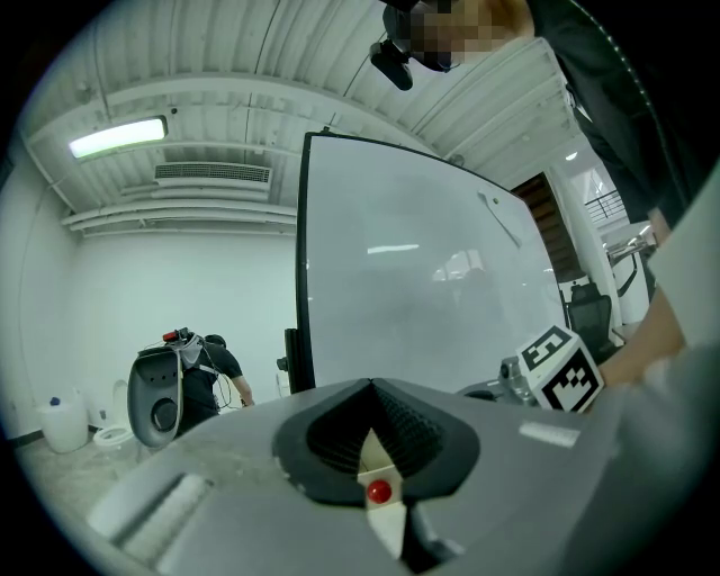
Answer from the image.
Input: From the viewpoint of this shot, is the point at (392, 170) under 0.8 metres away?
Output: Yes
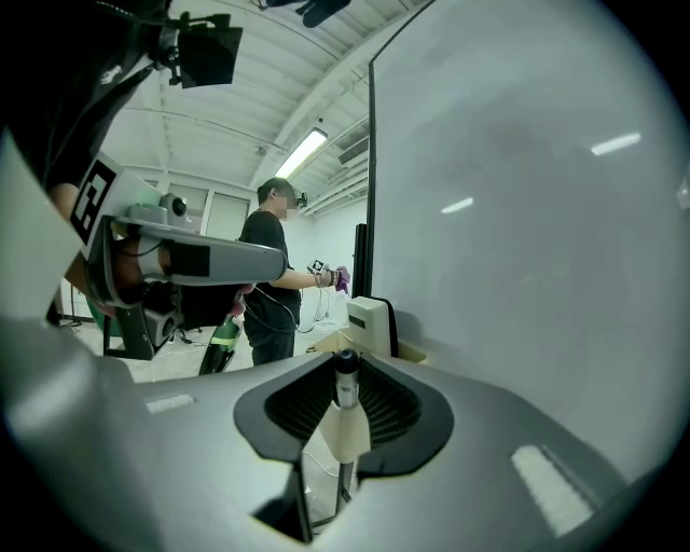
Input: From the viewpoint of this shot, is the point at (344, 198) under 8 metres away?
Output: Yes
